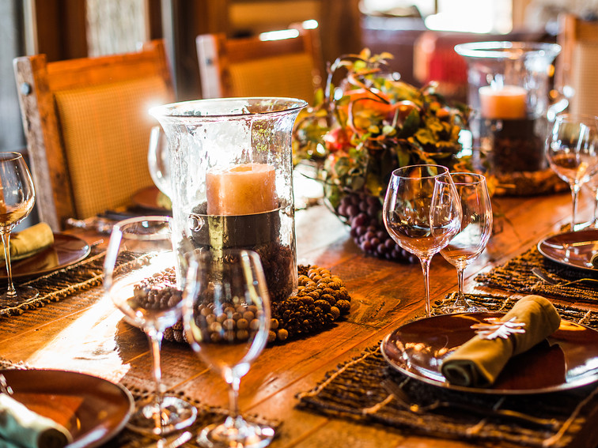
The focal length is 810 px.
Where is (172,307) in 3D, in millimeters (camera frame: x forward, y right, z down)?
(890, -138, 91)

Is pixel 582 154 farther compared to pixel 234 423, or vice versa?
pixel 582 154

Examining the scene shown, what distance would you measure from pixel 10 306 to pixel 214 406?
0.48m

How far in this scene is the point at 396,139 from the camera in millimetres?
1476

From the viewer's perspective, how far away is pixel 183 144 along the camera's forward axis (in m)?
1.16

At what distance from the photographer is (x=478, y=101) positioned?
2.00 m

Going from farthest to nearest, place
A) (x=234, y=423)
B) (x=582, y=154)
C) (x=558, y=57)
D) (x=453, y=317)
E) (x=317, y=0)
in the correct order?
(x=317, y=0) → (x=558, y=57) → (x=582, y=154) → (x=453, y=317) → (x=234, y=423)

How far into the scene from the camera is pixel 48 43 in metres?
3.02

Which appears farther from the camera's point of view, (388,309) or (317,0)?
(317,0)

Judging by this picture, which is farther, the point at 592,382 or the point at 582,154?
the point at 582,154

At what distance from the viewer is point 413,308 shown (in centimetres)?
123

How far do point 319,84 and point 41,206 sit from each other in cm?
100

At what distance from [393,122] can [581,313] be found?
516 millimetres

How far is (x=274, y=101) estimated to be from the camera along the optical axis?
1282mm

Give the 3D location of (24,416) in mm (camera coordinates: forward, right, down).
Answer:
(811, -270, 189)

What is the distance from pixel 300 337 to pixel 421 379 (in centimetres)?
25

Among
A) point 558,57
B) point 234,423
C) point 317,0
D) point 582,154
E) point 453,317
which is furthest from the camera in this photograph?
point 317,0

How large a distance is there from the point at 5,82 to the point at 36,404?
7.42 feet

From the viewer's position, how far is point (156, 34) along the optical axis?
353cm

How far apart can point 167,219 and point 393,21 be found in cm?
590

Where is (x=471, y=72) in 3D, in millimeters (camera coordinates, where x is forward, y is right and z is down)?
(1998, 428, -377)

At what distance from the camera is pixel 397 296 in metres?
1.29

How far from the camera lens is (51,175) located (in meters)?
1.88
